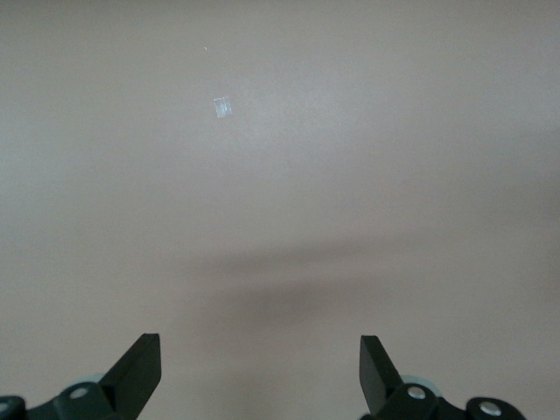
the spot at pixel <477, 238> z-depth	22.1 inches
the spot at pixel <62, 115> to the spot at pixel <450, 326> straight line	29.2 inches
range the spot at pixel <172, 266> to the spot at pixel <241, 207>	6.2 inches
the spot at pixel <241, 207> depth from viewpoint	22.2 inches
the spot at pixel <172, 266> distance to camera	22.9 inches
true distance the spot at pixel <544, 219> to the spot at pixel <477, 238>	4.4 inches
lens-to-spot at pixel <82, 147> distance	21.8 inches
